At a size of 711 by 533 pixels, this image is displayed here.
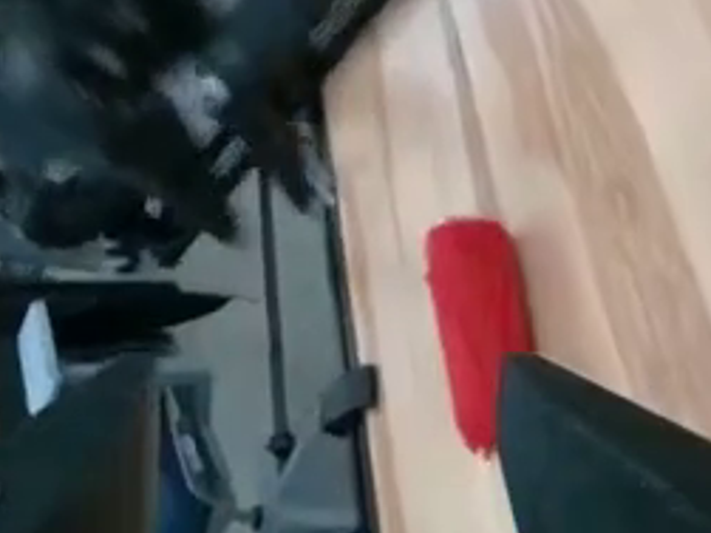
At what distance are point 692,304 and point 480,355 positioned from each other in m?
0.093

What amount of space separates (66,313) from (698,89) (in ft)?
4.524

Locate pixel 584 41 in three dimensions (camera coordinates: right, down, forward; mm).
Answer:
(112, -112, 469)

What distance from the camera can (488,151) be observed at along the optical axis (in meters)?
0.517

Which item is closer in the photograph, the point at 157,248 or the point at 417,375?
the point at 417,375

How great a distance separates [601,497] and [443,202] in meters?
0.463

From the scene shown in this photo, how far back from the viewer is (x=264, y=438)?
6.903 ft

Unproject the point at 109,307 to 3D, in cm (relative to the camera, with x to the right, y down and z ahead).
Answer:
(-46.1, 7.7, 168.2)

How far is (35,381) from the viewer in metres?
1.446

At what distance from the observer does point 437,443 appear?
500 mm

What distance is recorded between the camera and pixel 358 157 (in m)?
0.636

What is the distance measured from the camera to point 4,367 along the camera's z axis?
4.970 ft

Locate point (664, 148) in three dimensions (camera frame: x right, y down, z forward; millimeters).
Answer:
(132, -51, 415)

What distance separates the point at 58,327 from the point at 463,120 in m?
1.202

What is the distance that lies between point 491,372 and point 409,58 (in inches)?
10.06

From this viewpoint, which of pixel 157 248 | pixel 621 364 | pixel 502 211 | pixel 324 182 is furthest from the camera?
pixel 157 248

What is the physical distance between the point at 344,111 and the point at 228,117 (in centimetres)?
30.2

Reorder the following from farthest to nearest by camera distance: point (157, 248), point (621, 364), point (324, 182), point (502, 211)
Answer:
point (157, 248) → point (324, 182) → point (502, 211) → point (621, 364)

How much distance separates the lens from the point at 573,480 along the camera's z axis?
0.089m

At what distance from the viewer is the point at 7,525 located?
62 mm

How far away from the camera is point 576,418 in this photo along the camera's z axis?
3.52 inches

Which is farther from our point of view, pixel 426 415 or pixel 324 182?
pixel 324 182
